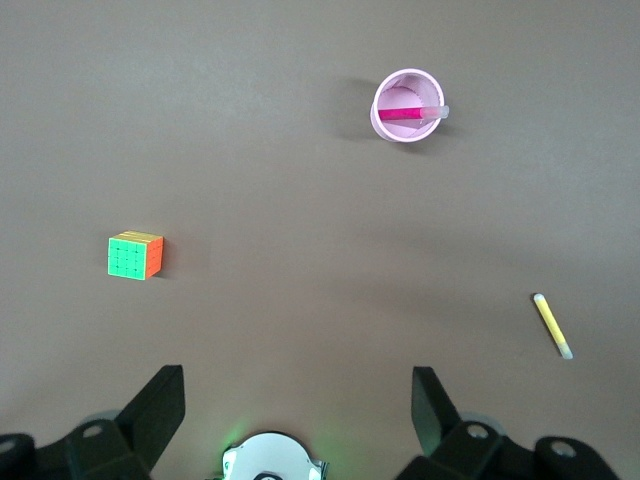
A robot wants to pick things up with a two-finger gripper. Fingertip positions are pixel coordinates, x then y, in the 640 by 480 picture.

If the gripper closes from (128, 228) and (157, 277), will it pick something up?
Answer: Yes

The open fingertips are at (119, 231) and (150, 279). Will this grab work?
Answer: Yes

